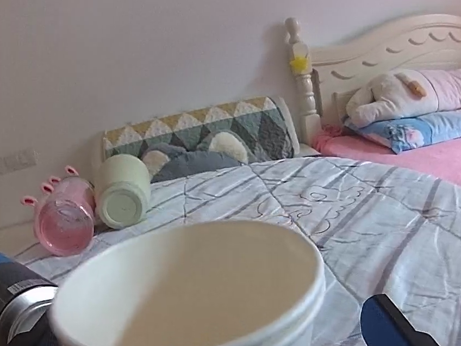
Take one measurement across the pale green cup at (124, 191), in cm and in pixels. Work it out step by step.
Real size ≈ 6.9 cm
Edge pixels: (94, 189), (150, 193)
Size in the image = √((150 − 94)² + (193 − 189)²) = 56 px
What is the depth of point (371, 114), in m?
1.111
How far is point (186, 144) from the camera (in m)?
1.152
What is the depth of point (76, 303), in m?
0.085
